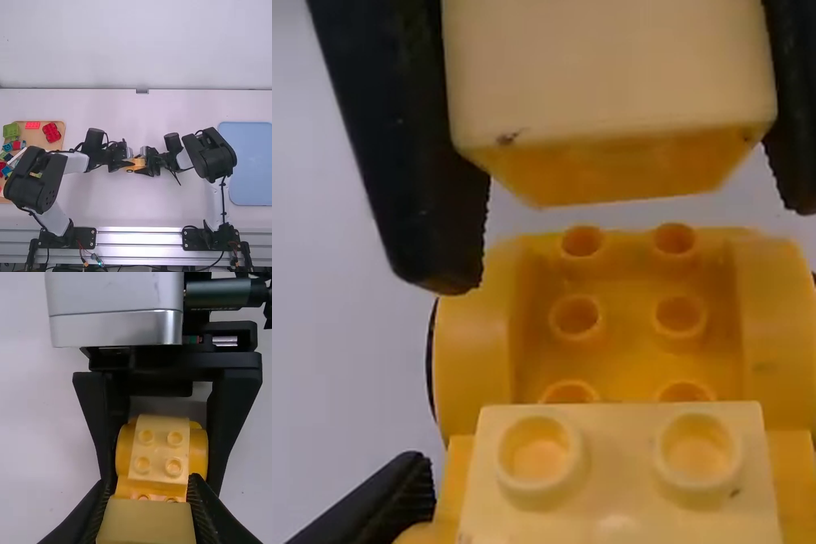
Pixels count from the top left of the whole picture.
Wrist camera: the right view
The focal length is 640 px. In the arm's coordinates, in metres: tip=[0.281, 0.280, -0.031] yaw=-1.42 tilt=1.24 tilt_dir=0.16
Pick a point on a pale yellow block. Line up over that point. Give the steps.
Pale yellow block: at (614, 527)
Where the gripper would land: (628, 484)
Gap right in the image ~ -0.001 m
Gap up in the image ~ -0.018 m
Image right, in the arm's axes = (cos(yaw), sin(yaw)) = (cos(-1.42), sin(-1.42)) = (0.150, -0.989)
Image up, in the arm's axes = (-sin(yaw), cos(yaw)) = (0.989, 0.150)
Move = gap right * image right + gap up * image up = -0.001 * (0.150, -0.989) + (-0.018) * (0.989, 0.150) = (-0.018, -0.002) m
New position = tip + move = (0.281, 0.280) + (-0.018, -0.002) = (0.263, 0.278) m
Length of the move = sqrt((-0.018)**2 + (-0.002)**2) = 0.018 m
Lined up before moving (within 0.02 m)? 0.018 < 0.02, so yes
